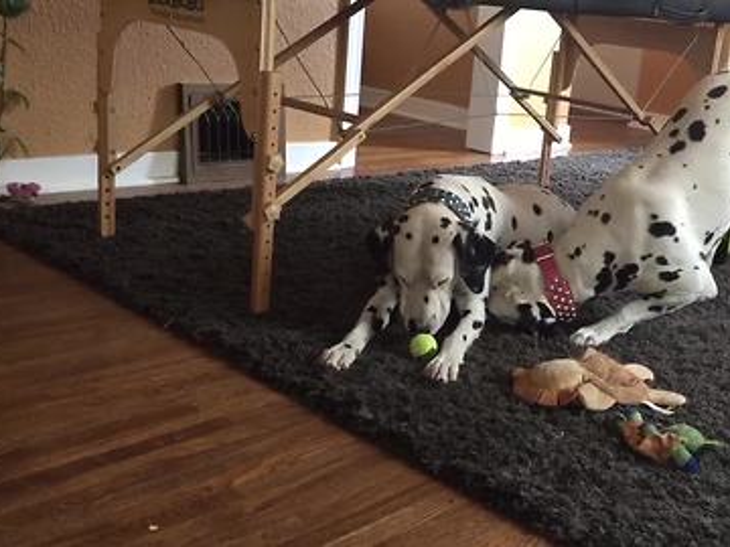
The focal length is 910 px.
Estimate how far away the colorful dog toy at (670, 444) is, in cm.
131.2
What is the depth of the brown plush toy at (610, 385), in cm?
145.0
